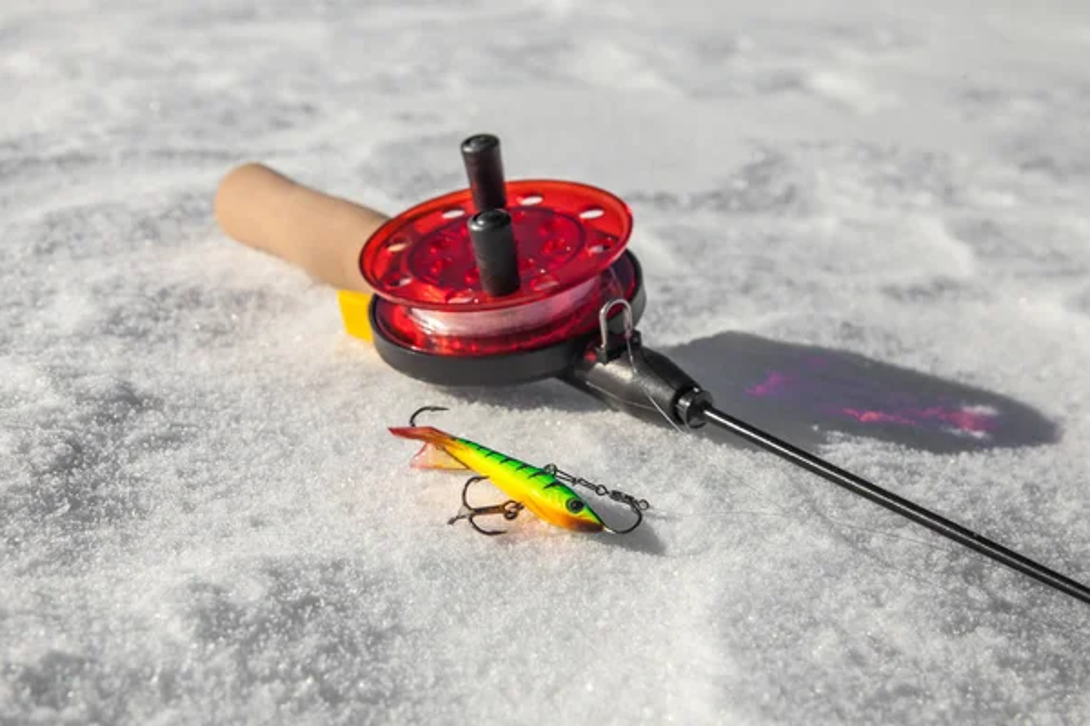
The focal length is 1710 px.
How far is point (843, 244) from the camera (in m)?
0.492
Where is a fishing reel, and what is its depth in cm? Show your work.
Position in the image: (520, 291)
Edges: (375, 233), (709, 396)
Size in pixels = sqrt((709 - 375)^2 + (396 - 233)^2) = 372 px
Physical size ≈ 8.6 cm
Distance from the camera = focal length * physical size / size in pixels = 1710 * 8.6 / 372 = 39.5 cm
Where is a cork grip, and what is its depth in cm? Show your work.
Position in the image: (297, 224)
Edges: (220, 187), (358, 253)
Size in pixels = sqrt((358 - 220)^2 + (253 - 187)^2) = 153 px
Physical size ≈ 4.1 cm
Distance from the camera = focal length * physical size / size in pixels = 1710 * 4.1 / 153 = 45.8 cm
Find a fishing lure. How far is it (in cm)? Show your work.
Position in the image: (513, 483)
Edges: (391, 432), (634, 527)
Size in pixels = sqrt((634 - 391)^2 + (527 - 432)^2) = 261 px
Physical size ≈ 5.6 cm
Distance from the camera = focal length * physical size / size in pixels = 1710 * 5.6 / 261 = 36.7 cm
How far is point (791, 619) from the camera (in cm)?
34.3
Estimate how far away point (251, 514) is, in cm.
37.2
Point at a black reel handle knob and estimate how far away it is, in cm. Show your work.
Position in the image: (484, 171)
Edges: (476, 135), (491, 207)
Size in pixels = sqrt((491 - 476)^2 + (207 - 135)^2) = 74 px
Physical size ≈ 1.7 cm
Distance from the camera = focal length * physical size / size in pixels = 1710 * 1.7 / 74 = 39.3 cm
